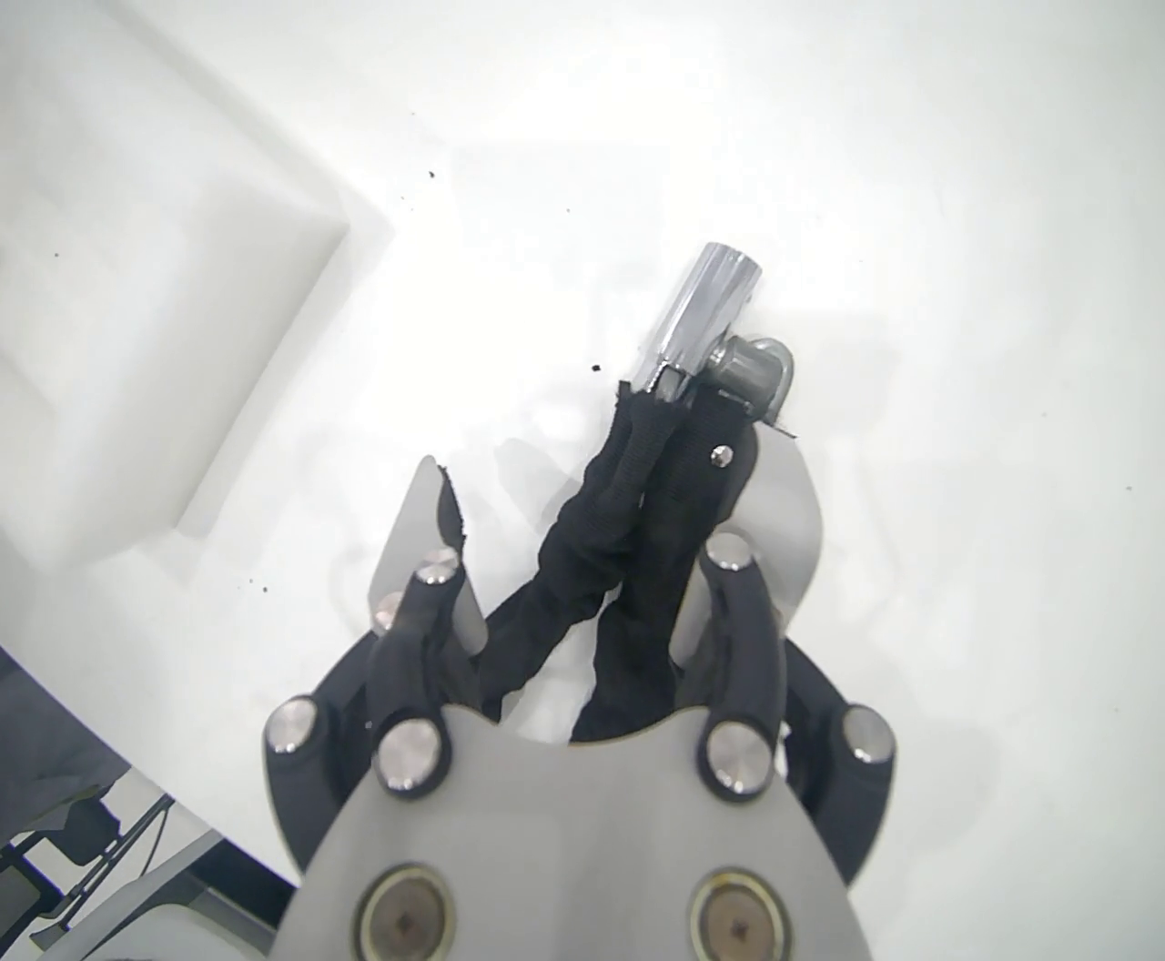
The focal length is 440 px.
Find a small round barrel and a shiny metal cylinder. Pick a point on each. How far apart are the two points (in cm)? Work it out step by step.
Small round barrel: pixel (751, 368), depth ≈ 11.5 cm
Shiny metal cylinder: pixel (706, 311), depth ≈ 11.3 cm
Difference in the image plane ≈ 1.9 cm
Depth difference = 11.5 - 11.3 = 0.2 cm
Total distance = sqrt(difference in the image plane^2 + depth difference^2) = sqrt(1.9^2 + 0.2^2) = 1.9 cm
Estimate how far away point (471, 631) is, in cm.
8.8
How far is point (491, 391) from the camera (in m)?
0.147
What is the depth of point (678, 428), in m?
0.118
